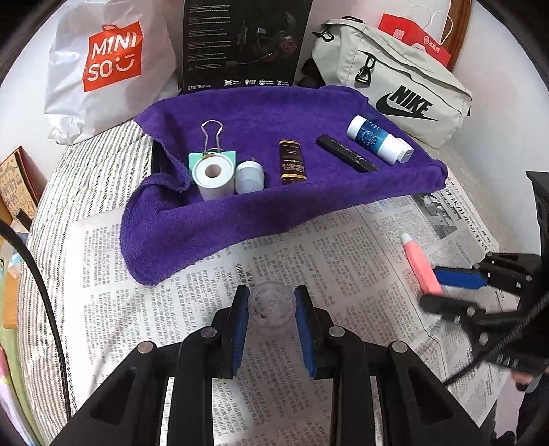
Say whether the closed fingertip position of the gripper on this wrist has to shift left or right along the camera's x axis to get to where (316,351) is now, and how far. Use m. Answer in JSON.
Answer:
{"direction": "right", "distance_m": 0.018}

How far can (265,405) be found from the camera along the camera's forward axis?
0.309 feet

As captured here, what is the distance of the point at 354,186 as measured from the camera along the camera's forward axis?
0.516ft

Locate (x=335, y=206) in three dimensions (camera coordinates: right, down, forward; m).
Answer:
(0.053, -0.027, 0.169)

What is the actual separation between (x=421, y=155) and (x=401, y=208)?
0.112 metres

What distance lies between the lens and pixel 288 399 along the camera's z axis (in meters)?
0.097

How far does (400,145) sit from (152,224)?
275mm

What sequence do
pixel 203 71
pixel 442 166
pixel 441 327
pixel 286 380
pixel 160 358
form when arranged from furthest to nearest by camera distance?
pixel 203 71, pixel 442 166, pixel 441 327, pixel 286 380, pixel 160 358

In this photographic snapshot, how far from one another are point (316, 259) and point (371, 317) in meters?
0.060

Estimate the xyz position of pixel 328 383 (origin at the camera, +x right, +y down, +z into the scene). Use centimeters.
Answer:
(3.5, 8.9, 10.4)

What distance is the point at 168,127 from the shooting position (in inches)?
6.96

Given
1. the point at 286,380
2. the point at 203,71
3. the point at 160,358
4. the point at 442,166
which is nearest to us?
the point at 160,358

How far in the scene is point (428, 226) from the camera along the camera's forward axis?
0.633ft

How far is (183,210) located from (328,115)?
282 millimetres

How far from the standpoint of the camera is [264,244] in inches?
6.06

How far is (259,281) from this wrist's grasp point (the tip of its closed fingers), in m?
0.013

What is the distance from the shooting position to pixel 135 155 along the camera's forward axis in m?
0.194

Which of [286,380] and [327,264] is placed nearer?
[286,380]

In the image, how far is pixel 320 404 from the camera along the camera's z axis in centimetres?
9.6

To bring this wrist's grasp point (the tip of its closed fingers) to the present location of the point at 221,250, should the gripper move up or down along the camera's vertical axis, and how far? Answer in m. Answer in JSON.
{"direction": "up", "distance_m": 0.026}

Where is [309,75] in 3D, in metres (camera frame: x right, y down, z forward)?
(0.086, -0.362, 0.361)

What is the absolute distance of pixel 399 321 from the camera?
130 mm

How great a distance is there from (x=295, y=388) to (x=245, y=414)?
0.034 m

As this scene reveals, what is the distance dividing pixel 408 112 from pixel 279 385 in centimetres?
45.9

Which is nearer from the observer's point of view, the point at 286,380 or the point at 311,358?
the point at 311,358

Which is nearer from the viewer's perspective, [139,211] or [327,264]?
[139,211]

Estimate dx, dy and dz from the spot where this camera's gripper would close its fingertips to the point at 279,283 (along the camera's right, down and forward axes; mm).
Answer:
(6, -4, 10)
